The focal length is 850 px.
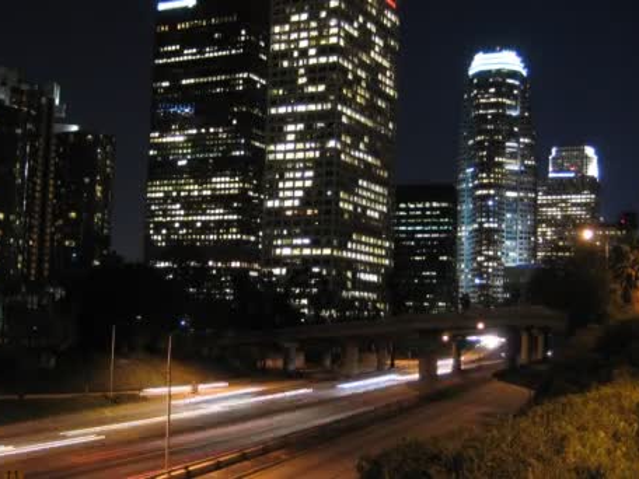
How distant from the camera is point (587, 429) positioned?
19.1m

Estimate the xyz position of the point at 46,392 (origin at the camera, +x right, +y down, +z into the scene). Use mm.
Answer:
(-24588, 13840, 76026)

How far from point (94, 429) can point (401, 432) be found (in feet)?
68.3

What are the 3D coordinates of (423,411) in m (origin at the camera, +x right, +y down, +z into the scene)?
(8.90, 14.65, 72.84)

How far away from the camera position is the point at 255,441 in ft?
169

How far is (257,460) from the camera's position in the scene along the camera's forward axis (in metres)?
43.8

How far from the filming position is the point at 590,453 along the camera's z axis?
56.2 feet

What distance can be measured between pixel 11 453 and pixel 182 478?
13.5 meters

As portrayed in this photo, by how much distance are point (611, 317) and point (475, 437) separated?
191 ft

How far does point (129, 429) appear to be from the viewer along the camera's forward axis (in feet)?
187

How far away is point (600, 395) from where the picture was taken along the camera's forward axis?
22.7m

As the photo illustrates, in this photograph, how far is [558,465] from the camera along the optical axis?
52.1 ft

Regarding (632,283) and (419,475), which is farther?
(632,283)

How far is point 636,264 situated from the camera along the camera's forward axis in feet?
262

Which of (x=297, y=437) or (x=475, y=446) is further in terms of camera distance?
(x=297, y=437)

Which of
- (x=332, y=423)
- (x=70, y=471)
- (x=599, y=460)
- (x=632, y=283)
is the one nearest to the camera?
(x=599, y=460)

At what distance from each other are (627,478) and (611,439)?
3.32 meters

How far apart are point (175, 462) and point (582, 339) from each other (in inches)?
1432

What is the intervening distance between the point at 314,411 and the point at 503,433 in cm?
5653

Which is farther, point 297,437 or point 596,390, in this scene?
point 297,437

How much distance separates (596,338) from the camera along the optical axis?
2314 inches

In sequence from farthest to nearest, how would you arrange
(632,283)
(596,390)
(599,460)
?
(632,283) > (596,390) > (599,460)

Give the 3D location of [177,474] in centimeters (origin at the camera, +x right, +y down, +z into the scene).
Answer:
(-615, 1014, 3656)
